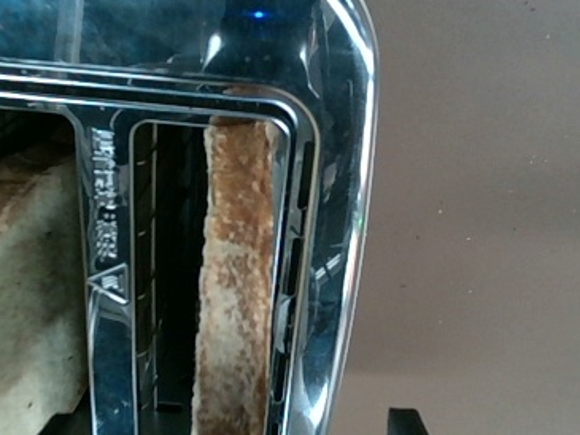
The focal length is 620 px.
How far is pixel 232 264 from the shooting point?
176mm

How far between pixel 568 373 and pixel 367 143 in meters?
0.345

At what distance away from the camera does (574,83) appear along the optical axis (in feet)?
1.129

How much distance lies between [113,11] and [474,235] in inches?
11.58

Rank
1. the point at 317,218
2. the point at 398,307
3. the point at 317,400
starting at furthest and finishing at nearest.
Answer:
the point at 398,307
the point at 317,400
the point at 317,218

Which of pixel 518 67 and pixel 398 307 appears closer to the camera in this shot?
pixel 518 67

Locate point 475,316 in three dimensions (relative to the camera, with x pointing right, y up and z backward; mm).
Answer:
(124, -66, -416)

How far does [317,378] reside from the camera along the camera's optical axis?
0.675 ft

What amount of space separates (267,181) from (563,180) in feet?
0.860

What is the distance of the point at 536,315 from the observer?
41.5 cm

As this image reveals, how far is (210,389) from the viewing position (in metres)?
0.193

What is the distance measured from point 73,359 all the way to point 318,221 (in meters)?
0.098

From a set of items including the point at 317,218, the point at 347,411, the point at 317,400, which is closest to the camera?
the point at 317,218

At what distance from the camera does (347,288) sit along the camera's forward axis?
0.191 m

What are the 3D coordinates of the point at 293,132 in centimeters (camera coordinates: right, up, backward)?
(0.1, 2.3, -16.5)

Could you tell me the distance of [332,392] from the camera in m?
0.214

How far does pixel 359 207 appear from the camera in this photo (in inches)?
7.05

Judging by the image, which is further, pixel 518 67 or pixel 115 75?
pixel 518 67

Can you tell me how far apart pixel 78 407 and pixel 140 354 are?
3.4 cm

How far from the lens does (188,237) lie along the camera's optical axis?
215 mm

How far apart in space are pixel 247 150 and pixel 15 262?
7.5 centimetres

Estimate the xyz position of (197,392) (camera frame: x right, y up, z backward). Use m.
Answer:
(-0.029, -0.054, -0.192)

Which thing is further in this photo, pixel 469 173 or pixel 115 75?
pixel 469 173
